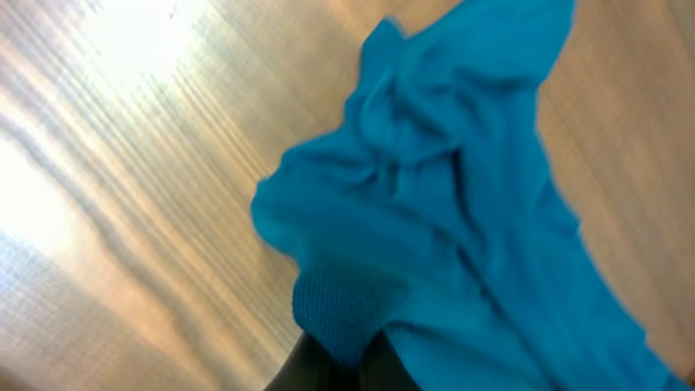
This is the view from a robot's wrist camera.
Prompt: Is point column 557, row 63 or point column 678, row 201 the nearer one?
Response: point column 557, row 63

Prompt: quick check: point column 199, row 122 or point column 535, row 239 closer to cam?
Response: point column 199, row 122

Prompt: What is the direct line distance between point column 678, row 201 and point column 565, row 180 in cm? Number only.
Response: 21.2

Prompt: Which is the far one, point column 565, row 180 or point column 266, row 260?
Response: point column 565, row 180

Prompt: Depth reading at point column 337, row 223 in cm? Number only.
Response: 29.8

